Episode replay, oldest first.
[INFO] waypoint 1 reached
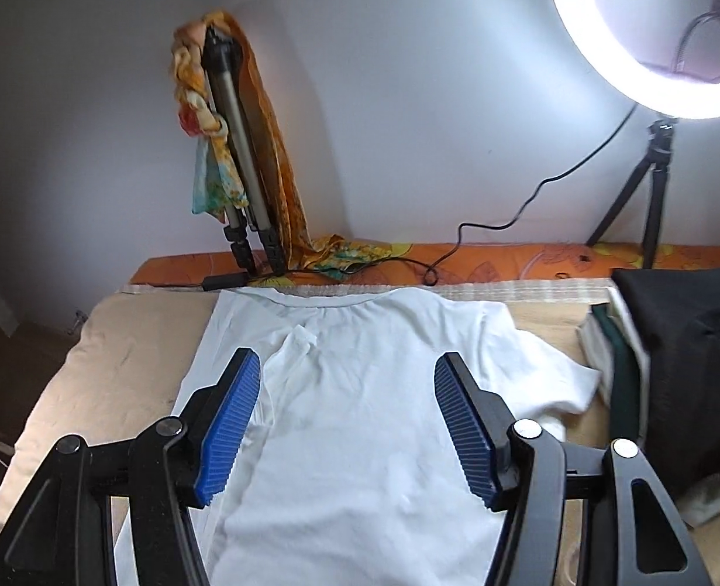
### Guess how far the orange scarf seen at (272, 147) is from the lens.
0.354m.

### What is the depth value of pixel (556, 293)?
0.345m.

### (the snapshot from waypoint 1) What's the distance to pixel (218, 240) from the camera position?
0.542m.

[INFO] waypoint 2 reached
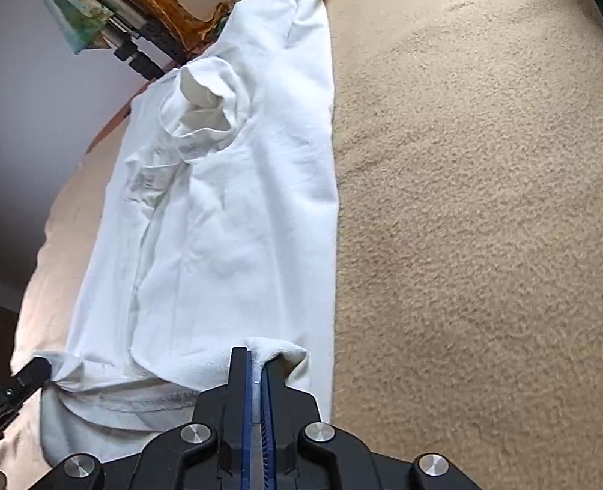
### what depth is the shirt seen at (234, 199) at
0.181m.

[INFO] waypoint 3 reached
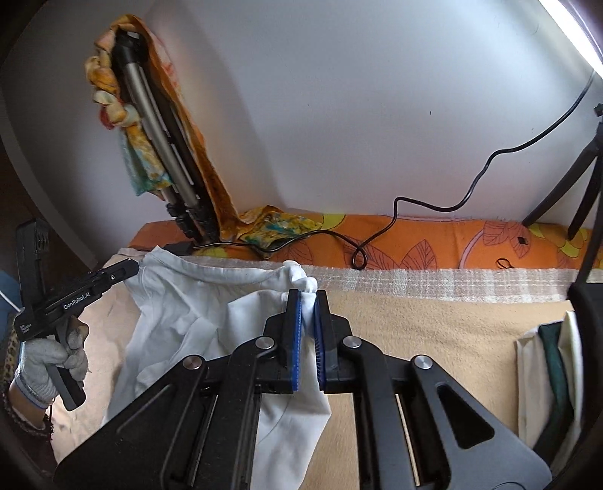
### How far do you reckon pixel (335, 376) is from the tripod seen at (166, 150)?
0.268m.

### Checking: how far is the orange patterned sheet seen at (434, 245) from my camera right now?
0.224m.

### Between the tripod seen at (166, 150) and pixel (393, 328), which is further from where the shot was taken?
The tripod seen at (166, 150).

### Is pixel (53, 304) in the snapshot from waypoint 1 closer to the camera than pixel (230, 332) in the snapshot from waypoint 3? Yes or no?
No.

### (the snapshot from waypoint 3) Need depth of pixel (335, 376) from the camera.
0.064m.

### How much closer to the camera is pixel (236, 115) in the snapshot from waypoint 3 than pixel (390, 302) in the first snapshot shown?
0.126m.

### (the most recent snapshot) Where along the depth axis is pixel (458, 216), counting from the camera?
0.240m.

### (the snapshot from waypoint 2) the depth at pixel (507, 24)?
0.135m.

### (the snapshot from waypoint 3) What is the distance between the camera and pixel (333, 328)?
0.088m.

